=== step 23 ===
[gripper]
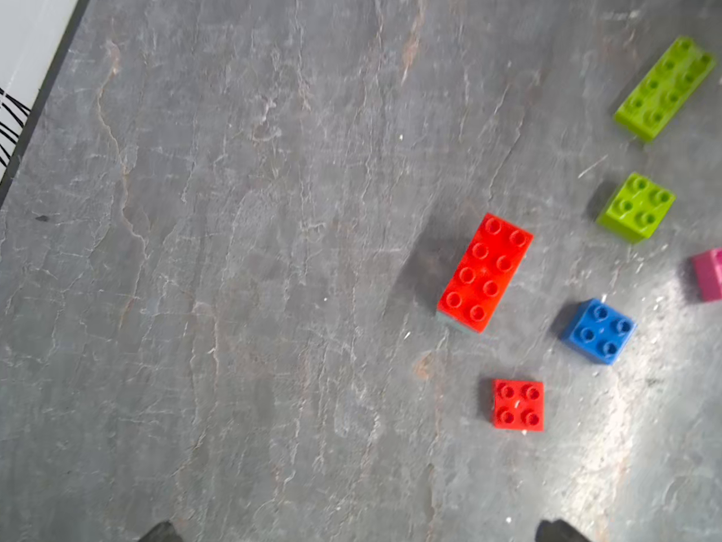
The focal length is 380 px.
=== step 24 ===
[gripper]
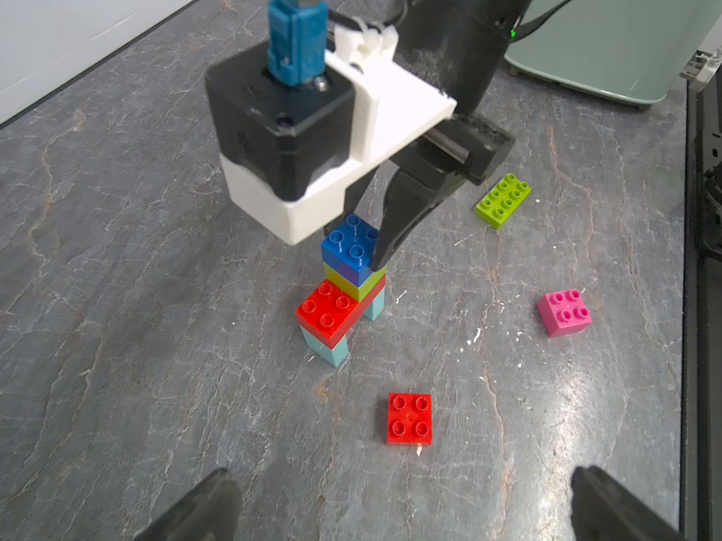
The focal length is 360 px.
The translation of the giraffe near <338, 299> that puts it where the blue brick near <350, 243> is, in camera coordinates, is 0.4 inches to the right, 1.4 inches up and 0.8 inches back.
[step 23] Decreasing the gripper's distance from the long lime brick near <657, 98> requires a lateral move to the right.
